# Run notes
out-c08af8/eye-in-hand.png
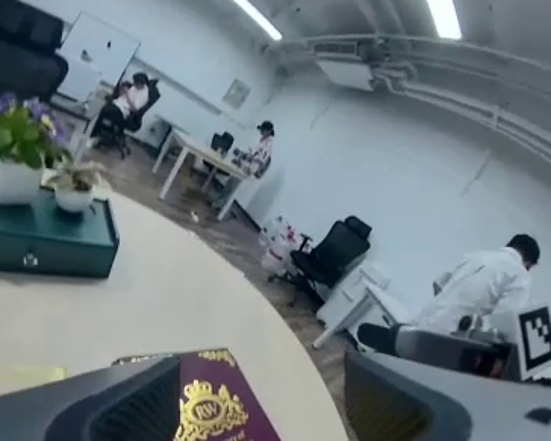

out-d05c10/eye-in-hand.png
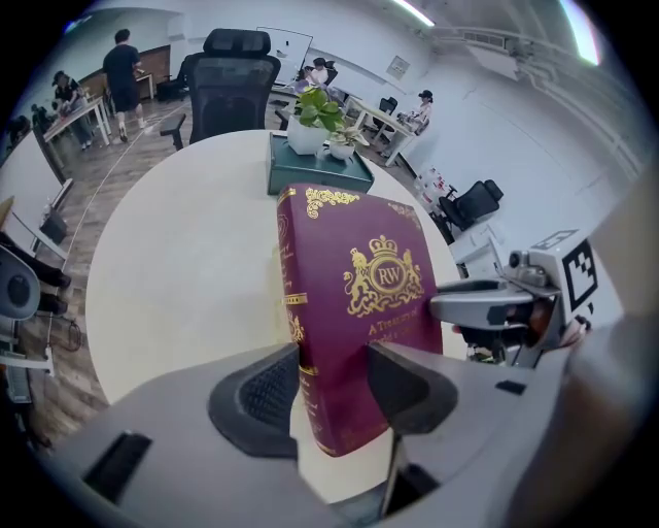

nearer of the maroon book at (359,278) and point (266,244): maroon book at (359,278)
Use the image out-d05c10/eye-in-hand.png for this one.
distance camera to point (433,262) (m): 0.45
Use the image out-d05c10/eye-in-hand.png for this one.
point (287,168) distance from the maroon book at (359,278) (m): 0.27
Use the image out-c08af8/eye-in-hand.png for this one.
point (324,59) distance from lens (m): 3.06
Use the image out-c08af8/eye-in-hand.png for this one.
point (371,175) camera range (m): 2.89
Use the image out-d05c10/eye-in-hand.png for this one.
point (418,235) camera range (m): 0.14
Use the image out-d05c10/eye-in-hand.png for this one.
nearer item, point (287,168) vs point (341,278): point (341,278)
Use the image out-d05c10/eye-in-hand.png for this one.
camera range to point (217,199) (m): 0.26
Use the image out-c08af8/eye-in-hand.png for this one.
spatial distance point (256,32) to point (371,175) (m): 3.67
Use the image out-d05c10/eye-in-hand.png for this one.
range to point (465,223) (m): 1.81
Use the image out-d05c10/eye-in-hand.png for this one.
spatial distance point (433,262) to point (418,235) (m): 0.39
